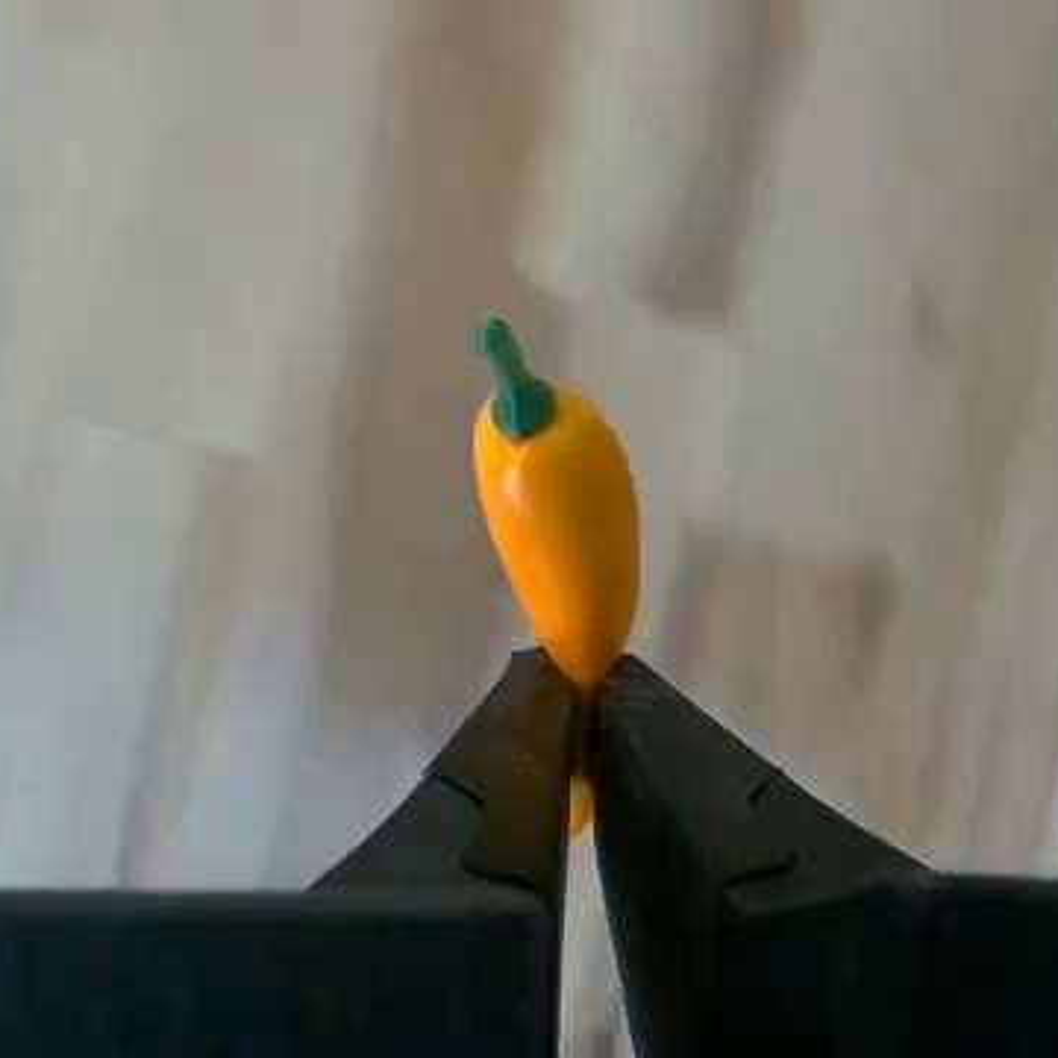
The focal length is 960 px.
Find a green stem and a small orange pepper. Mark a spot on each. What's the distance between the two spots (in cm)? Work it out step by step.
Green stem: at (524, 395), depth ≈ 9.8 cm
Small orange pepper: at (556, 489), depth ≈ 9.8 cm
Difference across the image ≈ 1.0 cm
Depth difference = 9.8 - 9.8 = 0.0 cm
Straight-line distance = √(difference across the image² + depth difference²) = √(1.0² + 0.0²) = 1.0 cm
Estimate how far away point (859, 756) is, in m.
0.187
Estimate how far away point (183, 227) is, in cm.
19.8
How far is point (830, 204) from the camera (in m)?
0.189
